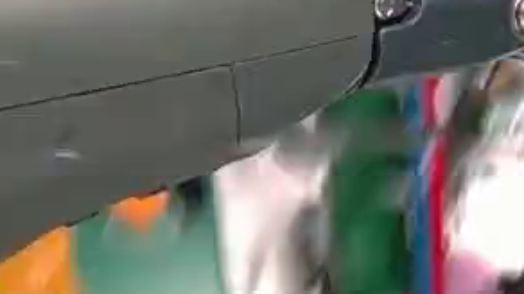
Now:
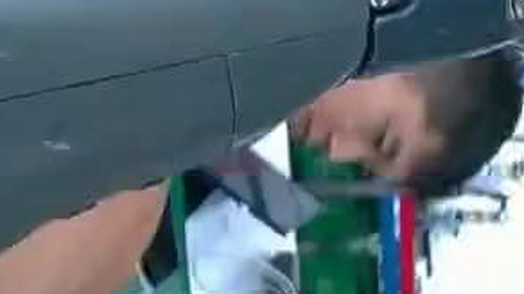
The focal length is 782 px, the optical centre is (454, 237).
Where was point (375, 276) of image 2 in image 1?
[404, 226]
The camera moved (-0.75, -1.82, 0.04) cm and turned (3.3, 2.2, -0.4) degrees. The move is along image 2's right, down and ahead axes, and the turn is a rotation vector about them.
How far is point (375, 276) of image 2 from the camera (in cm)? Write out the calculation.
Same point in image 1: (404, 226)
Lens distortion: small
With the camera's turn undone = (404, 226) rotated by (-3.3, -2.2, 0.4) degrees = (374, 271)
Disparity in y = 271 - 276 = -5 px, too small to triangulate
Estimated depth ≈ 276.9 cm
